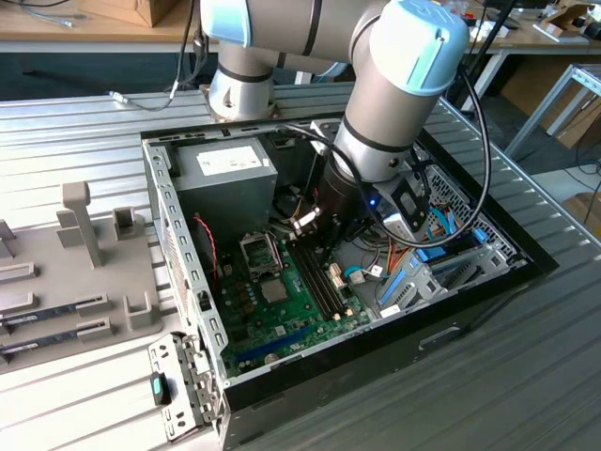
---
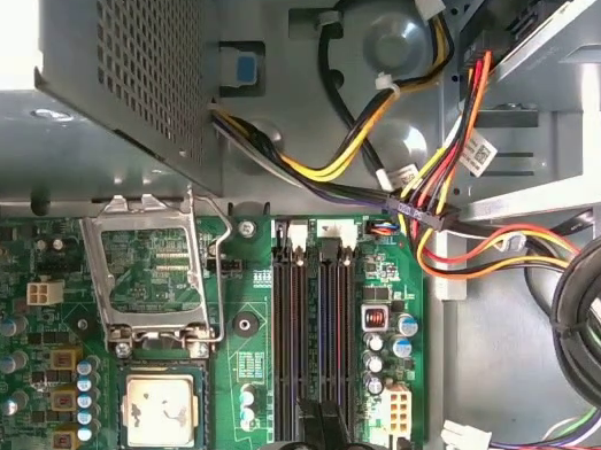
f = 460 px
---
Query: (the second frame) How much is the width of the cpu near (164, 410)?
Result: 34 millimeters, roughly.
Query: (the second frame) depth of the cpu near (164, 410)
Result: I'd say 200 millimeters.
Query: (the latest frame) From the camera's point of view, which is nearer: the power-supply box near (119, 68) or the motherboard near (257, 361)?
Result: Going with the power-supply box.
